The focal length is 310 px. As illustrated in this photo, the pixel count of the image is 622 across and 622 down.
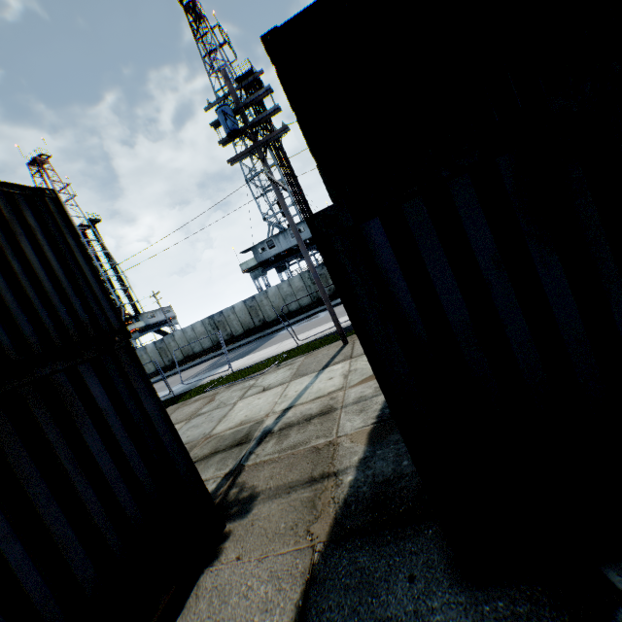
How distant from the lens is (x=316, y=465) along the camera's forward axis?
4.77 m

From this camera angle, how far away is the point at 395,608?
8.02 feet

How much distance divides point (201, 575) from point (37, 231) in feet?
18.5

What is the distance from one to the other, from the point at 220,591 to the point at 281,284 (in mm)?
25644

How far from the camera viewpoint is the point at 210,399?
39.3 feet

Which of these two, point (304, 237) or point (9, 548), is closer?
point (9, 548)

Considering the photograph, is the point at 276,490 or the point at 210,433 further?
the point at 210,433

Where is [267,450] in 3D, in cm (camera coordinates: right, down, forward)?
(-82, 266, 593)

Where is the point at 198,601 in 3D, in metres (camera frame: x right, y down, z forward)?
(-1.20, 3.10, 3.33)

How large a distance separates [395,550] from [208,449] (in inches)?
216

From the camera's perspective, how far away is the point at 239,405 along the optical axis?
954 centimetres

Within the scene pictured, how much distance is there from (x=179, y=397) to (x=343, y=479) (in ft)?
44.5

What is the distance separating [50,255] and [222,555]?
5.25 meters

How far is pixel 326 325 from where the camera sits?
55.3ft

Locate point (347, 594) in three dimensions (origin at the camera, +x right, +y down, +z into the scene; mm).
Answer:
(318, 2471, 2713)

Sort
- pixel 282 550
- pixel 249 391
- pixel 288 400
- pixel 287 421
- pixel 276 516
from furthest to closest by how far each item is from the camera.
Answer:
pixel 249 391
pixel 288 400
pixel 287 421
pixel 276 516
pixel 282 550

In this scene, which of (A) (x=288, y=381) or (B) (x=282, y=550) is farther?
(A) (x=288, y=381)

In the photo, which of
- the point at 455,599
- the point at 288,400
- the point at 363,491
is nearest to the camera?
the point at 455,599

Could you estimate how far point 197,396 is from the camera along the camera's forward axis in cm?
1373

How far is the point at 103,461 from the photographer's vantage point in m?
3.23

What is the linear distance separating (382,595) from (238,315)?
28.2 meters

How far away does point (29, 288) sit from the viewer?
464 centimetres

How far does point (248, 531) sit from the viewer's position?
4027 millimetres
